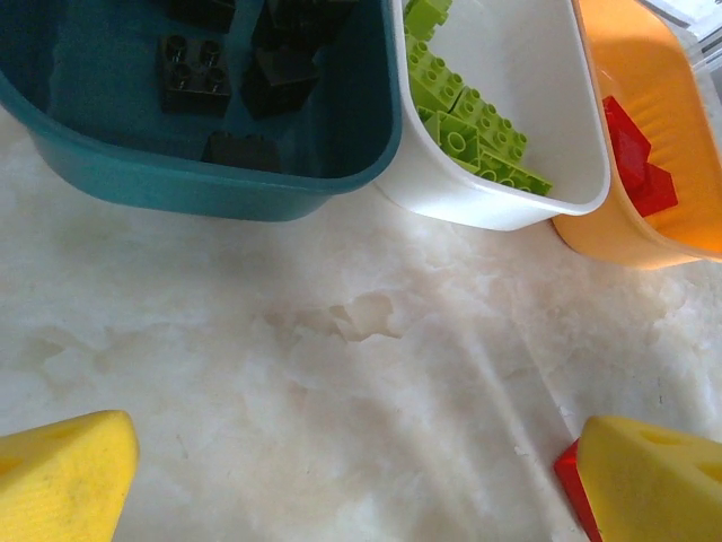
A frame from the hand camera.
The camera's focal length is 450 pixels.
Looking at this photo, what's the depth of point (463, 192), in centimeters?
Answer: Roughly 23.7 cm from the viewpoint.
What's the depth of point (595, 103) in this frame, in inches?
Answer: About 11.9 in.
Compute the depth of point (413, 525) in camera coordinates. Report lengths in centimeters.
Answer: Depth: 22.5 cm.
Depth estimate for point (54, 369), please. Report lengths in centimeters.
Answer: 17.5 cm.
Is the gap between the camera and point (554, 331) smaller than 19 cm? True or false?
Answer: False
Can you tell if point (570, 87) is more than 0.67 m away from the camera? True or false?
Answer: False
